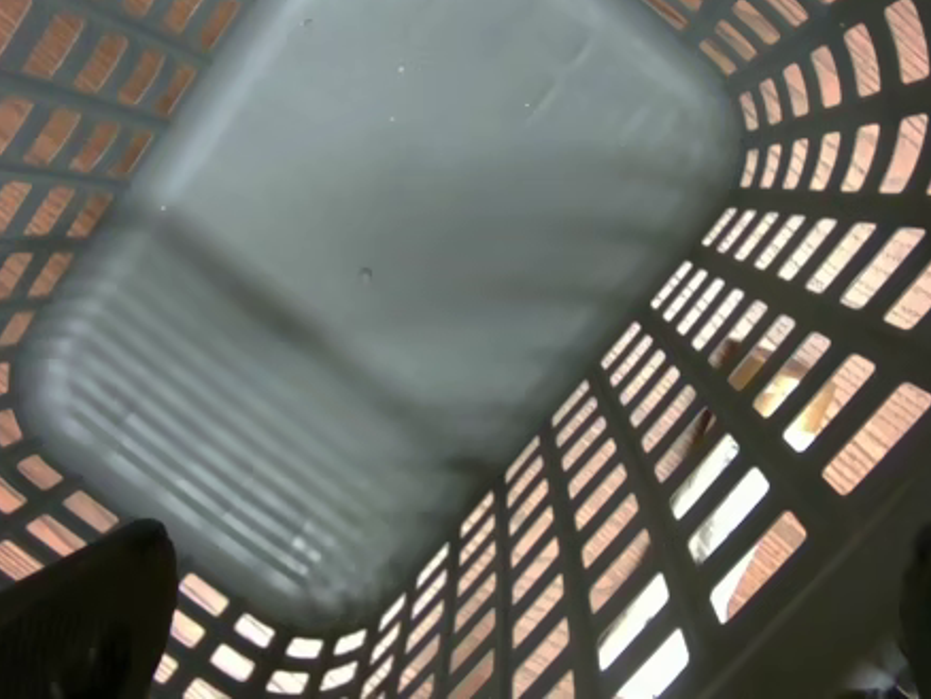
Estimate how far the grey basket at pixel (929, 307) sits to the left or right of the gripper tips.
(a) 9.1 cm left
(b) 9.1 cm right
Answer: (b) 9.1 cm right
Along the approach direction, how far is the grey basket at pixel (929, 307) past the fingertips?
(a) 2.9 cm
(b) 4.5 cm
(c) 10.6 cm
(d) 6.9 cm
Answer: (d) 6.9 cm
